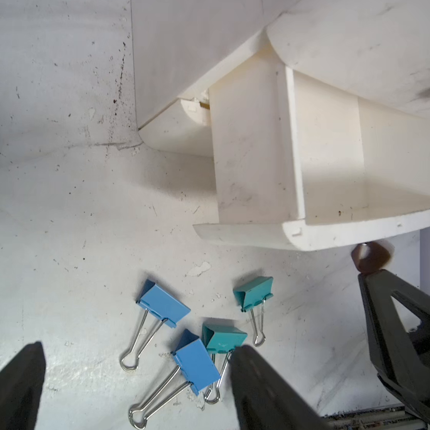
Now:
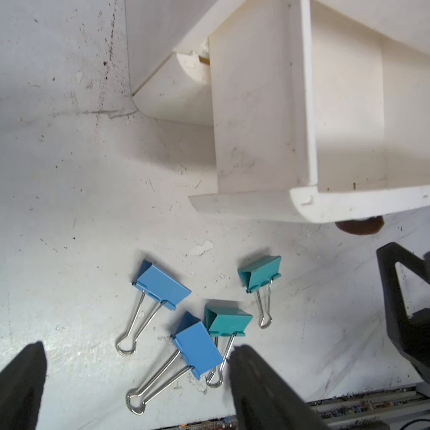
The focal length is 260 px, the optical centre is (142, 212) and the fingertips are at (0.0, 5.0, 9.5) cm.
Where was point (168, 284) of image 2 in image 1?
[169, 302]
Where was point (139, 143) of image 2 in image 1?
[143, 172]
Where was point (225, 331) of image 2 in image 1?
[221, 348]
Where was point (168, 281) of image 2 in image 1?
[169, 299]
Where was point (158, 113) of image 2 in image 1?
[162, 146]
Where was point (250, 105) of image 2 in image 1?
[246, 148]
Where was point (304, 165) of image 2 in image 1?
[293, 202]
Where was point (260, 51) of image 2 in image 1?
[253, 107]
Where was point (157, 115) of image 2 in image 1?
[160, 147]
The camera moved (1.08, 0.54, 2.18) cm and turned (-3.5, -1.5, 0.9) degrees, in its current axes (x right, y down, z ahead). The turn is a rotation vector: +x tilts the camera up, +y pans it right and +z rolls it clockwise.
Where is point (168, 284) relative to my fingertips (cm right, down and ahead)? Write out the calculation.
Same point in image 1: (169, 302)
Lens distortion: small
With the camera's turn undone = (169, 302) rotated by (3.5, 1.5, -0.9) degrees = (177, 284)
Parallax in x = 177 − 168 = 9 px, too small to triangulate
Depth ≈ 24.4 cm
Right of the camera ≈ 2.4 cm
Down from the camera ≈ 6.4 cm
Offset = (right, down, depth) − fingertips = (2.4, 6.4, 24.4) − (0.0, 5.0, 9.5) = (2.4, 1.4, 14.9) cm
Is that point where the fingertips would close? no
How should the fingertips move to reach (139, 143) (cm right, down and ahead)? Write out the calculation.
Same point in image 1: (143, 172)
Lens distortion: small, but non-square pixels can throw off triangulation
Depth ≈ 24.8 cm
Right of the camera ≈ -0.3 cm
Down from the camera ≈ -6.1 cm
Offset = (right, down, depth) − fingertips = (-0.3, -6.1, 24.8) − (0.0, 5.0, 9.5) = (-0.3, -11.1, 15.3) cm
Is that point where the fingertips would close? no
